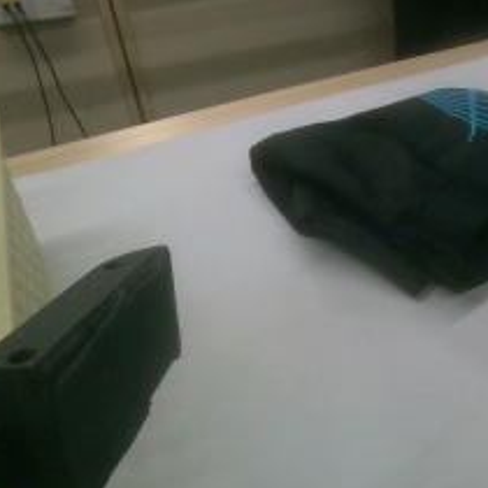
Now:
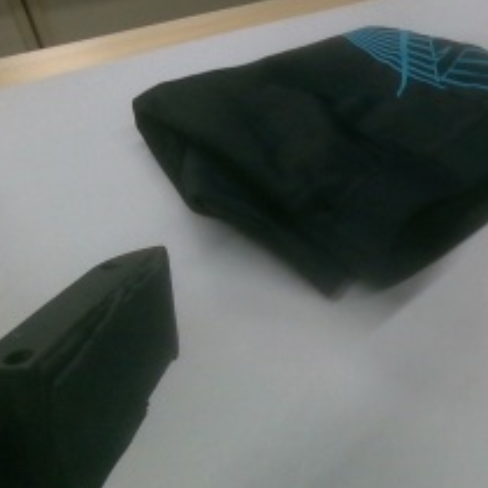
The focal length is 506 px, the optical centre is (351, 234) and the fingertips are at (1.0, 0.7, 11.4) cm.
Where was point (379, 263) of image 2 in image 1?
[457, 266]
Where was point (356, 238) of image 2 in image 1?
[438, 245]
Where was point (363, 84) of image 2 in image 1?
[438, 133]
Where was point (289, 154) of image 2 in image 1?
[380, 183]
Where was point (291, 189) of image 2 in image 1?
[383, 208]
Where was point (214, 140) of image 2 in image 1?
[318, 174]
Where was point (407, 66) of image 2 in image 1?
[476, 118]
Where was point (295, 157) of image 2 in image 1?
[385, 185]
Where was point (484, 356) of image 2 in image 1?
out of view
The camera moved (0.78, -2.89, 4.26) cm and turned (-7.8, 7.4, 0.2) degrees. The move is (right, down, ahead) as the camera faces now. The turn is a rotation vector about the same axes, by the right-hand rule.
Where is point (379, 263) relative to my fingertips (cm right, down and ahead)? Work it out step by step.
In image 1: (457, 266)
Lens distortion: small
With the camera's turn undone = (457, 266) rotated by (7.8, -7.4, -0.2) degrees = (390, 197)
Parallax in y = 197 - 263 = -66 px
Pixels from centre = 197 - 234 = -37 px
Depth = (focal length · move down - pixels from centre · move ahead) / parallax = (506 · (-2.89) - (-37) · 4.26) / (-66) = (-1462.34 - (-157.62)) / (-66) = -1304.72 / (-66) = 19.8 cm
Right of the camera = (x - centre x) · depth / focal length = (379 - 351) · 19.8 / 506 = 1.1 cm
Down from the camera = (y - centre y) · depth / focal length = (263 - 234) · 19.8 / 506 = 1.1 cm
From the fingertips = (right, down, depth) - fingertips = (1.1, 1.1, 19.8) - (1.0, 0.7, 11.4) = (0.1, 0.4, 8.4) cm
Between the fingers? no
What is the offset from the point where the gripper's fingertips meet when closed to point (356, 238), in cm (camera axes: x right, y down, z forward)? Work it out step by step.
In image 1: (438, 245)
Lens distortion: small
With the camera's turn undone = (438, 245) rotated by (7.8, -7.4, -0.2) degrees = (372, 176)
Parallax in y = 176 - 238 = -62 px
Pixels from centre = 176 - 234 = -58 px
Depth = (focal length · move down - pixels from centre · move ahead) / parallax = (506 · (-2.89) - (-58) · 4.26) / (-62) = (-1462.34 - (-247.08)) / (-62) = -1215.26 / (-62) = 19.6 cm
Right of the camera = (x - centre x) · depth / focal length = (356 - 351) · 19.6 / 506 = 0.2 cm
Down from the camera = (y - centre y) · depth / focal length = (238 - 234) · 19.6 / 506 = 0.2 cm
From the fingertips = (right, down, depth) - fingertips = (0.2, 0.2, 19.6) - (1.0, 0.7, 11.4) = (-0.8, -0.5, 8.2) cm
Between the fingers? no
